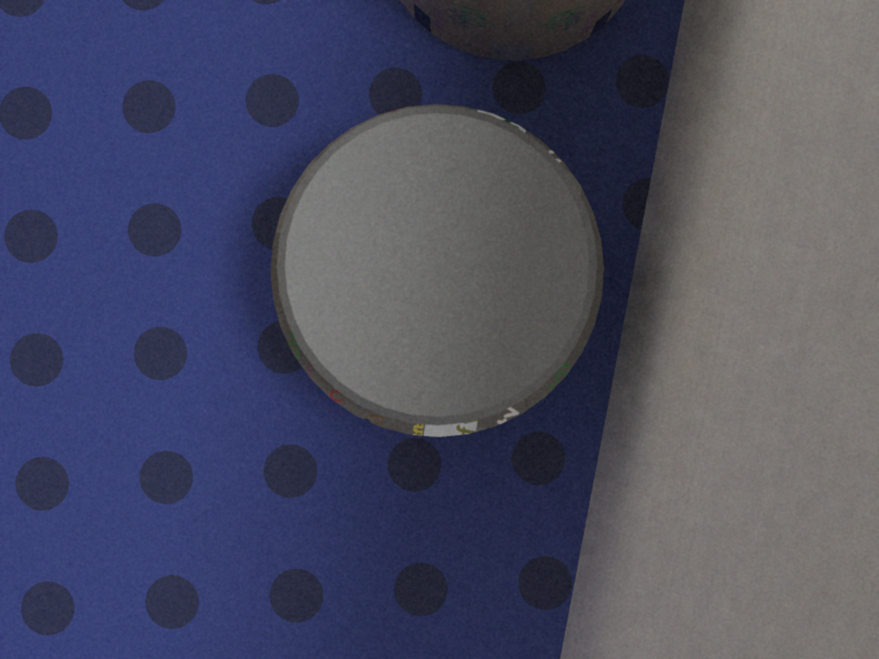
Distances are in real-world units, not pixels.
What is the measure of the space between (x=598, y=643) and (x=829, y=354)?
0.661ft

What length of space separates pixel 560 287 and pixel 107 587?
0.567 feet

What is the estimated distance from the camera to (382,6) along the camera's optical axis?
502mm

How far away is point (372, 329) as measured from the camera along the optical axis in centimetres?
40.3

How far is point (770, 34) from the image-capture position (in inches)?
12.76

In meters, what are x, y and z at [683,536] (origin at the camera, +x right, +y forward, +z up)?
(0.043, 0.313, -0.036)

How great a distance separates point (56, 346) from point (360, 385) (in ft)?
0.432

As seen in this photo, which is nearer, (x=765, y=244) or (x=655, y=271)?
(x=765, y=244)

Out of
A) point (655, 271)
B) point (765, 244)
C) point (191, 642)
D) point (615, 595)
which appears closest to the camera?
point (765, 244)

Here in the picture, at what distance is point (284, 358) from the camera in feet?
1.637

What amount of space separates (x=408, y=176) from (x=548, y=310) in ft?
0.145

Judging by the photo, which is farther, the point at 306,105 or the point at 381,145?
the point at 306,105

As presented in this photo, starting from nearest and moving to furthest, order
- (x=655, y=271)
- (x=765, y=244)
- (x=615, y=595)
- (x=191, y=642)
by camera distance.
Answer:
(x=765, y=244) → (x=615, y=595) → (x=655, y=271) → (x=191, y=642)

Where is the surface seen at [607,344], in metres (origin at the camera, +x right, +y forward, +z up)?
(0.047, 0.499, -0.004)

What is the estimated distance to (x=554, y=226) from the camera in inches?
15.90

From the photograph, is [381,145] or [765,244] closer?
[765,244]

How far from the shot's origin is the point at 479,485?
49.8 cm

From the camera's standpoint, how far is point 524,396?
40.4 cm

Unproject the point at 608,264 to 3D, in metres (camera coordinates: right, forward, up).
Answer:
(0.047, 0.500, 0.018)

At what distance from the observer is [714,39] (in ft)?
1.347

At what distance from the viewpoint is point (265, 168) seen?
501 millimetres

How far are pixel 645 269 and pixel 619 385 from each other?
0.033m
